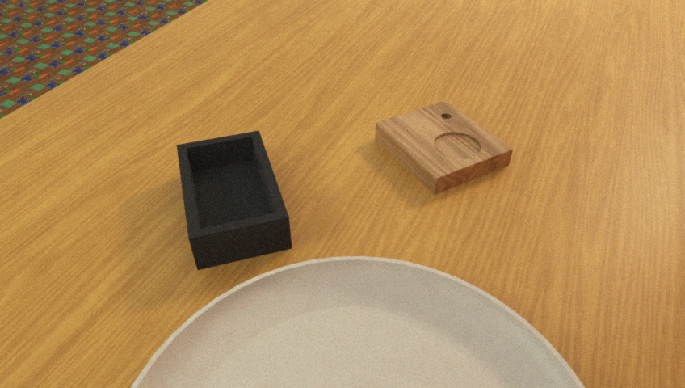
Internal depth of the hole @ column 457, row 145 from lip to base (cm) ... 0.3 cm
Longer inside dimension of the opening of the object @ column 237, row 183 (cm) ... 10.2 cm
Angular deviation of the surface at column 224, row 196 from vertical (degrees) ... 90°
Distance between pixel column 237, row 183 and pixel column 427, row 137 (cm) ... 17.6 cm
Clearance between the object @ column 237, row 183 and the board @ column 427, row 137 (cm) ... 11.1 cm
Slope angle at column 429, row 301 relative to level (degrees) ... 25°
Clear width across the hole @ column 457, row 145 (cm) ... 4.2 cm
